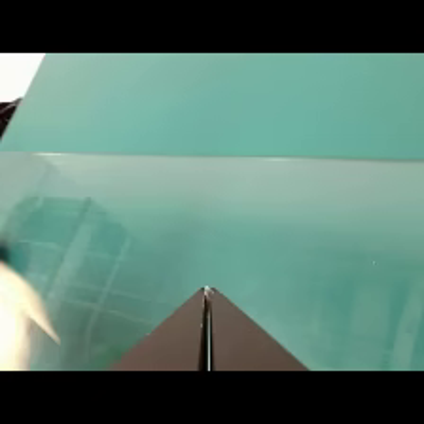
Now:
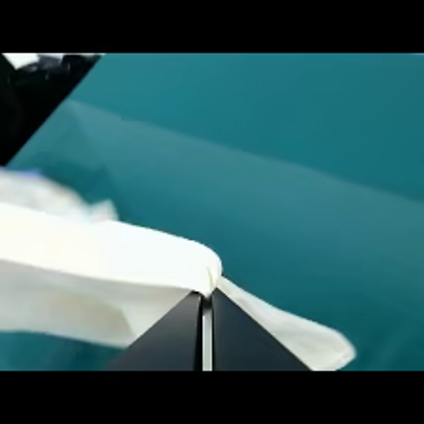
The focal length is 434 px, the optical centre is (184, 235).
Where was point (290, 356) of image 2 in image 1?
on the gripper
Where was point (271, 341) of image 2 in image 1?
on the gripper
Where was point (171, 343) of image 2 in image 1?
on the gripper
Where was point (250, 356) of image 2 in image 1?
on the gripper
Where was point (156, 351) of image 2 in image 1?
on the gripper
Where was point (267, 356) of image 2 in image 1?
on the gripper
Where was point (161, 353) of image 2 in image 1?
on the gripper
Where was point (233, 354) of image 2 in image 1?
on the gripper
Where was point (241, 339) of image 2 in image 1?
on the gripper
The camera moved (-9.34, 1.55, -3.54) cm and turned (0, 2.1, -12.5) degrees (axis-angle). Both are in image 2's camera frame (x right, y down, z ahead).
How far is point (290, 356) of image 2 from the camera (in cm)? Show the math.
Match in image 1: it moves with the camera, so can't triangulate
Estimated depth ≈ 11.0 cm
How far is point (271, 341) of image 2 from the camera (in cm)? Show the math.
Match in image 1: it moves with the camera, so can't triangulate
Estimated depth ≈ 11.9 cm
